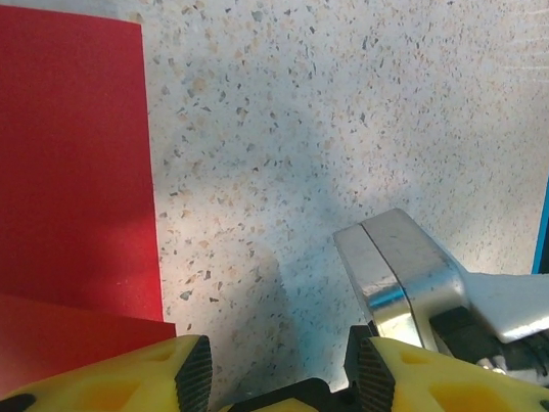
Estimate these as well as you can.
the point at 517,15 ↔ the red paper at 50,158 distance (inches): 13
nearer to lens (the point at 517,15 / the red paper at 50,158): red paper at 50,158
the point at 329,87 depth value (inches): 6
